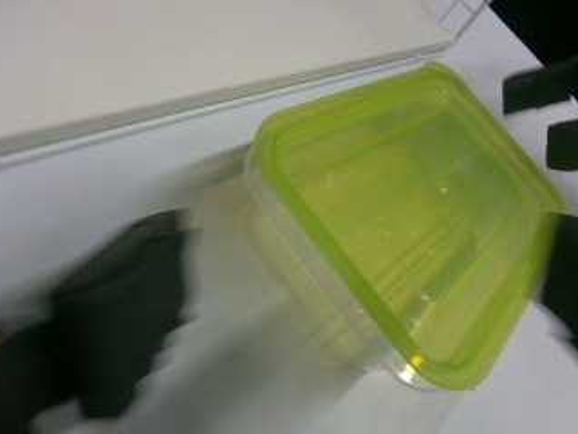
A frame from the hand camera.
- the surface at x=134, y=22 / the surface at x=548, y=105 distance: 236 mm
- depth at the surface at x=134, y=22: 183 mm
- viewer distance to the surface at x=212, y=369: 138 mm
